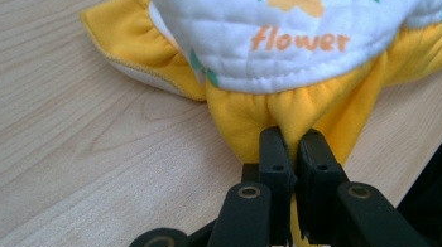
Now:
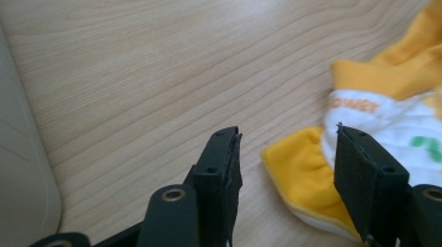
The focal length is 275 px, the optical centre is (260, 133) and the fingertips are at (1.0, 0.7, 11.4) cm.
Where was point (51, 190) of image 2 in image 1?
out of view
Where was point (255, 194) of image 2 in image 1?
[80, 60]
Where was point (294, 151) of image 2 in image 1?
[121, 16]
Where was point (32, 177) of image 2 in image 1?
out of view
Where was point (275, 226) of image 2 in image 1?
[104, 86]
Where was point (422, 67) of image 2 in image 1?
out of view
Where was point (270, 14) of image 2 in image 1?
out of view
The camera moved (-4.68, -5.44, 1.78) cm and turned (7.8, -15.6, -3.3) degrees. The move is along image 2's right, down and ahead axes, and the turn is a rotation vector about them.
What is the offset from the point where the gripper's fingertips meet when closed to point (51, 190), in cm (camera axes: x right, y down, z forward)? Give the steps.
Match in image 1: out of view, so can't triangulate
Depth by eye ≈ 13.4 cm
Right of the camera = (x − centre x) × depth / focal length = (51 − 260) × 13.4 / 275 = -10.2 cm
Down from the camera = (y − centre y) × depth / focal length = (190 − 133) × 13.4 / 275 = 2.8 cm
Offset = (right, down, depth) − fingertips = (-10.2, 2.8, 13.4) − (1.0, 0.7, 11.4) = (-11.2, 2.1, 2.0) cm
If I closed now, would that point be between the fingertips? no
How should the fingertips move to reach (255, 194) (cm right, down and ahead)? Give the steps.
Match in image 1: (80, 60)
Lens distortion: small
With the camera's turn undone = (80, 60) rotated by (-7.8, 15.6, 3.3) degrees = (178, 99)
Shift in y = 99 − 194 = -95 px
Pixels from centre = 99 − 133 = -34 px
Depth = (focal length × move down − pixels from centre × move ahead) / shift = (275 × (-5.44) − (-34) × 1.78) / (-95) = (-1496 − (-60.52)) / (-95) = -1435.48 / (-95) = 15.1 cm
Right of the camera = (x − centre x) × depth / focal length = (255 − 260) × 15.1 / 275 = -0.3 cm
Down from the camera = (y − centre y) × depth / focal length = (194 − 133) × 15.1 / 275 = 3.3 cm
Offset = (right, down, depth) − fingertips = (-0.3, 3.3, 15.1) − (1.0, 0.7, 11.4) = (-1.3, 2.6, 3.7) cm
If I closed now, would that point be between the fingertips? no
